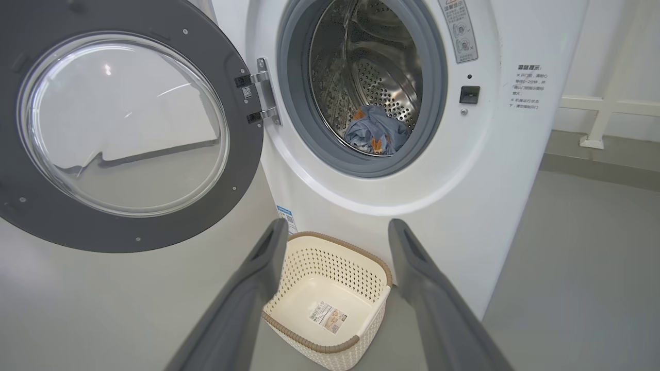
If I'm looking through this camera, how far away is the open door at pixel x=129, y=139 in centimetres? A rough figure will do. 38 cm
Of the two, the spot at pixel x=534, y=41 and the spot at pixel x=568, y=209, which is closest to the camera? The spot at pixel x=534, y=41
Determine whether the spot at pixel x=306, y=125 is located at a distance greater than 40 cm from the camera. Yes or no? Yes
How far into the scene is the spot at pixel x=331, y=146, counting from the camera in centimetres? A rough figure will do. 55 cm
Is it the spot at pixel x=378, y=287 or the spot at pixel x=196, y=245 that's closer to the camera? The spot at pixel x=378, y=287
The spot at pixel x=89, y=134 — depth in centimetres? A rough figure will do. 35 cm
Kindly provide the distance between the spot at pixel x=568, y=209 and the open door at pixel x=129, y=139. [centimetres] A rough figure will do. 109 cm
